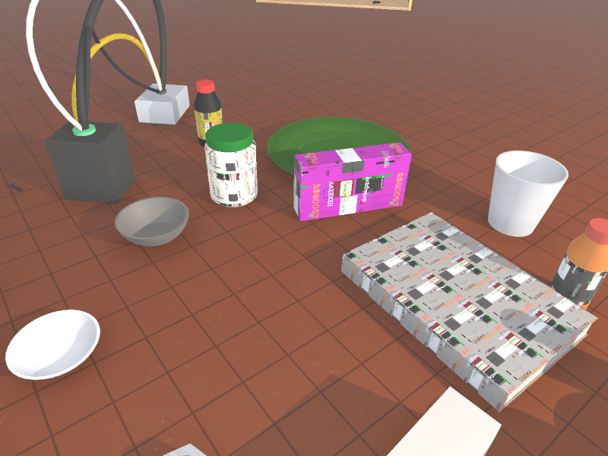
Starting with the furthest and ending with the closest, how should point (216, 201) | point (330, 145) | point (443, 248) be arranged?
point (330, 145) > point (216, 201) > point (443, 248)

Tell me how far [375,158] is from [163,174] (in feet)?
1.154

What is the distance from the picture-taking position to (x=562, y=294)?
525 millimetres

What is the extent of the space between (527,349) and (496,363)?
1.56 inches

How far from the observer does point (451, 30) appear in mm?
1525

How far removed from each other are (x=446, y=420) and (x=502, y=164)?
0.409m

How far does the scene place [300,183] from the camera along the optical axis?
2.046ft

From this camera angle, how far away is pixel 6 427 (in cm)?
40.8

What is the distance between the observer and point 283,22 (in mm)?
1551

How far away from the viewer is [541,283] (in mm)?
529

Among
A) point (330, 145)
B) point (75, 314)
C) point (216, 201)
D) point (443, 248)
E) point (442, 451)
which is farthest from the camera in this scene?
point (330, 145)

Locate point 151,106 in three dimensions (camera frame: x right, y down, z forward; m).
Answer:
(-0.294, -0.234, 0.882)

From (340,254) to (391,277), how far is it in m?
0.093

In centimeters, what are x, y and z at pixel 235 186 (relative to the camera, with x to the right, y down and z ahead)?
(-9.9, -5.9, 65.6)

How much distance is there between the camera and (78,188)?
26.45 inches

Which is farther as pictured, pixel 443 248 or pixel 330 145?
pixel 330 145

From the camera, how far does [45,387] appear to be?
1.442ft

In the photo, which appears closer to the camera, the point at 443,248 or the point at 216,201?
the point at 443,248

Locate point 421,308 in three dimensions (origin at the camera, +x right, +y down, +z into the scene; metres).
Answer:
(0.127, 0.087, 0.494)

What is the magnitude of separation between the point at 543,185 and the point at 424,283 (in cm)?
20.7

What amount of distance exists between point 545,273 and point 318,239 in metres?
0.296

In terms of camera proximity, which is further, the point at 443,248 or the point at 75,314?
the point at 443,248

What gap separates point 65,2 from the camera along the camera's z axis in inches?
67.08
